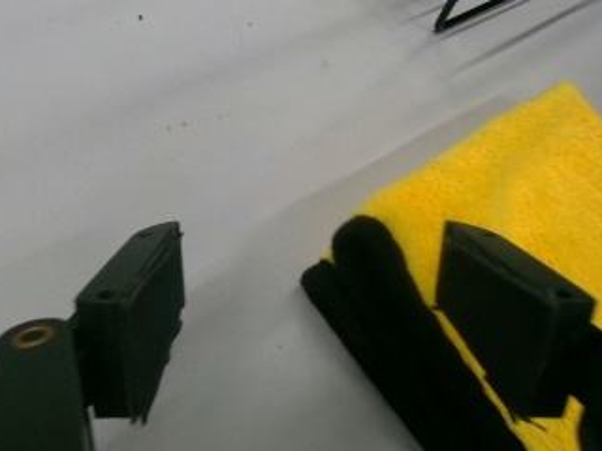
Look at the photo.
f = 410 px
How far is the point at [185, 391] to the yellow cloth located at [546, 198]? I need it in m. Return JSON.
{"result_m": 0.159}
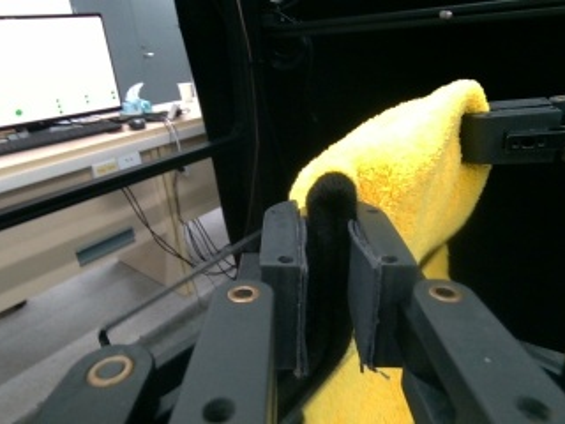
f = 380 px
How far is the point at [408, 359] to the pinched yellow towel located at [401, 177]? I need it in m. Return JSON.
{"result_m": 0.062}
